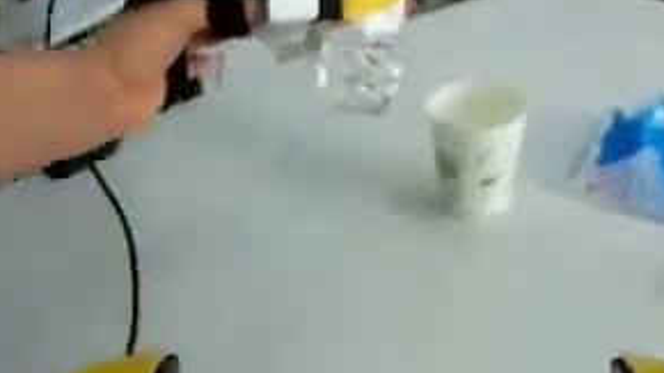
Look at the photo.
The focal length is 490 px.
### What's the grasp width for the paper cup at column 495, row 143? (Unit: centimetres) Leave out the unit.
5.5

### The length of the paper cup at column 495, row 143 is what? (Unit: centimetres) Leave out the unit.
9.8

